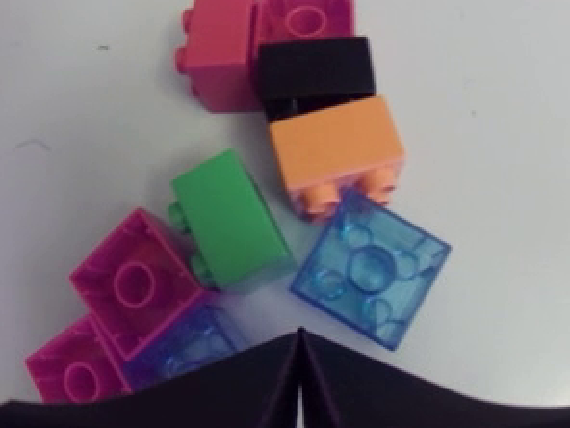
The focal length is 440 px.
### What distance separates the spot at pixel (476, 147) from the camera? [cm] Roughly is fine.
14

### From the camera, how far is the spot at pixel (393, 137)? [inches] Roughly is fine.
4

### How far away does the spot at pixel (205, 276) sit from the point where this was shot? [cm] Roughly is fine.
12

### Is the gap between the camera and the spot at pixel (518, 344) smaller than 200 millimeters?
Yes.

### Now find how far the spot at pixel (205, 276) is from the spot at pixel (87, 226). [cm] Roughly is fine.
6

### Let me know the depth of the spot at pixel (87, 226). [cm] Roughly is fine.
15

